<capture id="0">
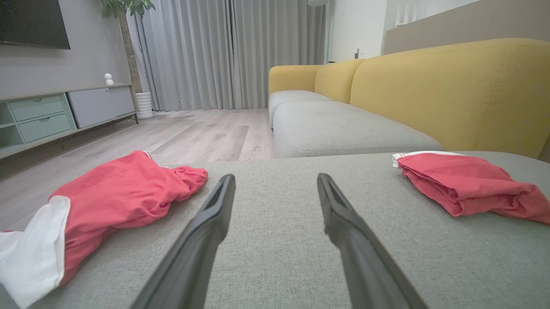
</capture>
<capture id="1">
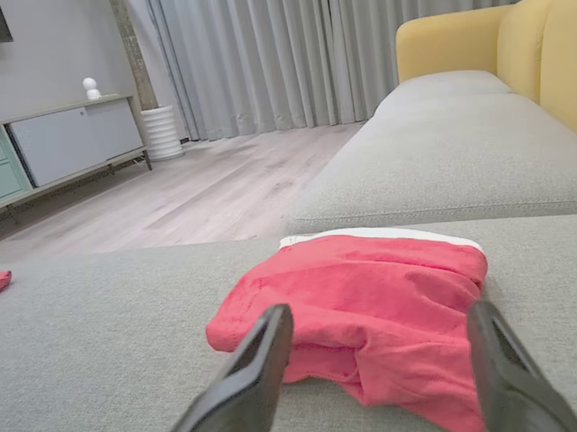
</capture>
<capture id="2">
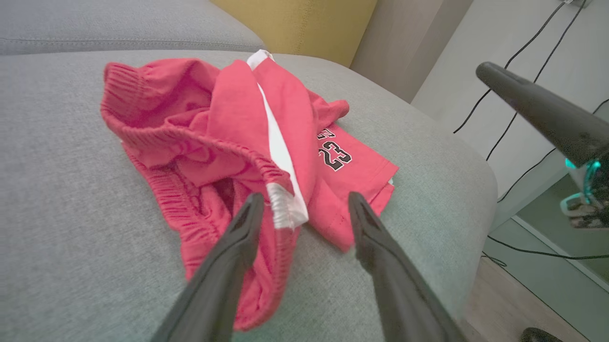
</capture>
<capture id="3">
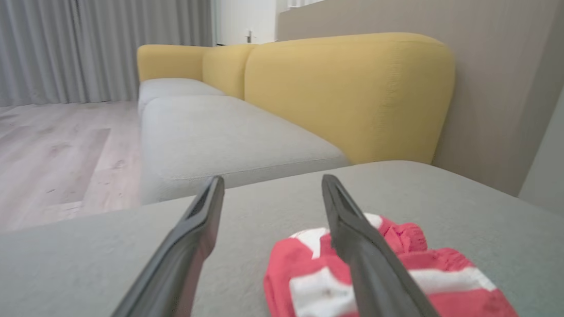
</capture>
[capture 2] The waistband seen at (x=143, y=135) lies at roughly 14 cm from the camera.
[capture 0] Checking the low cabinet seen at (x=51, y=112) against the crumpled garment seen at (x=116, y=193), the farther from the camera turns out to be the low cabinet.
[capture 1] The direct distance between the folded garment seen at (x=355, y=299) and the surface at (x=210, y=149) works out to 356 cm.
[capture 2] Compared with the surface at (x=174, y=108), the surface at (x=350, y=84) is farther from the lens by 30 cm.
